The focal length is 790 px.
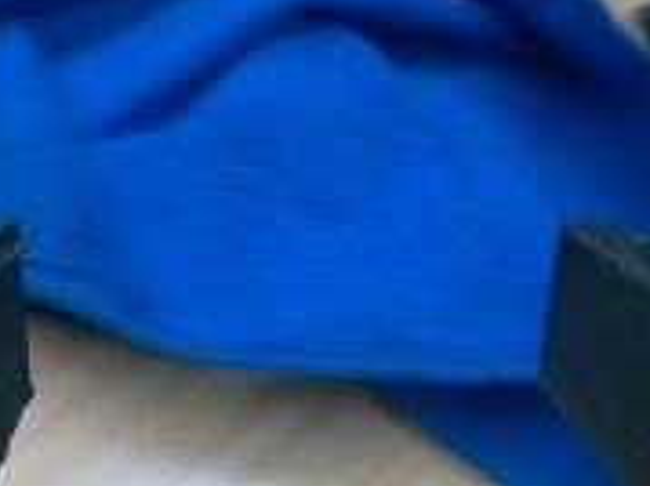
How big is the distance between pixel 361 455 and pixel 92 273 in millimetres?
69

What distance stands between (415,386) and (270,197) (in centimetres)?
5.7

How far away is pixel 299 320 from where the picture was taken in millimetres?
175

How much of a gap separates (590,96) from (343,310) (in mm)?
98

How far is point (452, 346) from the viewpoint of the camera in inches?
6.84

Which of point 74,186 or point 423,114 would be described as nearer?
point 74,186

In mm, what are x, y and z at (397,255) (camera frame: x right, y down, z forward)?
(16, 3, 191)

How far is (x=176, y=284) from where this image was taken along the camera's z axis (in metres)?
0.18

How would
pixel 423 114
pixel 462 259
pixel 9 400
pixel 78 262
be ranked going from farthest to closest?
pixel 423 114
pixel 462 259
pixel 78 262
pixel 9 400

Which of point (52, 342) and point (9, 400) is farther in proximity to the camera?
point (52, 342)

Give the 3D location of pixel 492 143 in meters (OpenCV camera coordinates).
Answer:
(0.043, -0.027, 0.217)

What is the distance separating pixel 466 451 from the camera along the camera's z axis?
172mm

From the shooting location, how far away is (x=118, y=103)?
0.21 meters

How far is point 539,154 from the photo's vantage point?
0.22 metres

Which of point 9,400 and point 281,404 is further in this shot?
point 281,404

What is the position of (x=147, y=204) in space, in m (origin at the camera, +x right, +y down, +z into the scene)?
(-0.044, -0.009, 0.190)

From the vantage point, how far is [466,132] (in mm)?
216

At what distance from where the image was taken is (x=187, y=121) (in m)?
0.21

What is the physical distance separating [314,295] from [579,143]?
88mm

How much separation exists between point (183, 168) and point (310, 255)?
1.59 inches

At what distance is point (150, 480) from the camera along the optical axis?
0.16 meters

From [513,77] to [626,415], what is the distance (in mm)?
157

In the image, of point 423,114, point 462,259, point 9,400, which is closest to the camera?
point 9,400
